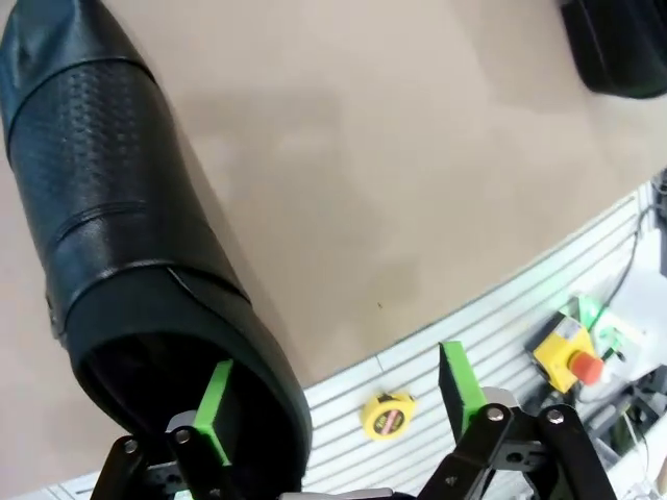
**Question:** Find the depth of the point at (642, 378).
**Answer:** Around 60.2 centimeters.

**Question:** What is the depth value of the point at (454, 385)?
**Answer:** Roughly 11.4 centimeters from the viewpoint.

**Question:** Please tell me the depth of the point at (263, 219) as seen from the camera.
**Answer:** 19.6 centimeters, roughly.

